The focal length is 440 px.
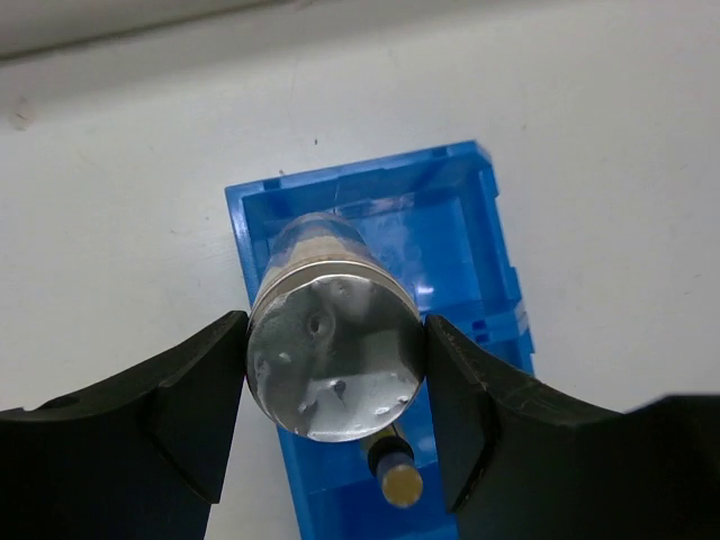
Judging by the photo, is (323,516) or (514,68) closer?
(323,516)

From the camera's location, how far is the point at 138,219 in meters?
0.44

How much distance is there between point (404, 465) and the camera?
0.983 feet

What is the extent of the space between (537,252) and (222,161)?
1.125 ft

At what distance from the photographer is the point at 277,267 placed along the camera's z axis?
149 mm

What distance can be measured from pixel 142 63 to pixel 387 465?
1.464 feet

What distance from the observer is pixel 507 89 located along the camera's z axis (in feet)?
1.56

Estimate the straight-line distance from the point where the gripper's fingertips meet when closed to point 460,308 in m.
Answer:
0.33

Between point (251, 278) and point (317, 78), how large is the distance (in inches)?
9.53

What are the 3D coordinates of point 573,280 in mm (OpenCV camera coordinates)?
(238, 7, 471)

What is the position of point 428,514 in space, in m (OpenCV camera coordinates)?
(0.067, 0.211, 0.385)

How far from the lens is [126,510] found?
73 millimetres

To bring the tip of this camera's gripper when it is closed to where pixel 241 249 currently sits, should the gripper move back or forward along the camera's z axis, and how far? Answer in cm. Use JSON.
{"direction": "forward", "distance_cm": 19.6}

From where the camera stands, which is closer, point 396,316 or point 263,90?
point 396,316

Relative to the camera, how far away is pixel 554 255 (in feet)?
1.54

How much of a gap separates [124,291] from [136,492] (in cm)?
41.0

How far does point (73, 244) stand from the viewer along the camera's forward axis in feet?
1.43

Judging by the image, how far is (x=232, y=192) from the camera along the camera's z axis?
1.118ft

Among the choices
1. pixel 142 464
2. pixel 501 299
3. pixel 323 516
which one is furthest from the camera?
pixel 501 299

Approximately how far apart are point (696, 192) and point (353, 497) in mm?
493

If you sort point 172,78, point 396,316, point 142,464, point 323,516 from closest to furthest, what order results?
point 142,464 < point 396,316 < point 323,516 < point 172,78

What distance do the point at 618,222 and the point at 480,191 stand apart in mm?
181

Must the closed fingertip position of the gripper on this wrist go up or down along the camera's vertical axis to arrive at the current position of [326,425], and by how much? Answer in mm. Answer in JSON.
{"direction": "down", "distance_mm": 31}

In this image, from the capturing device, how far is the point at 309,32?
1.516 ft

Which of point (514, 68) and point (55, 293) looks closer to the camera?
point (55, 293)

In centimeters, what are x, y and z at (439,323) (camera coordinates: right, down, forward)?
(2.6, 1.5, 13.1)

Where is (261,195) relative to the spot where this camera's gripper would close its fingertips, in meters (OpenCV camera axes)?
(-0.065, -0.079, 0.198)
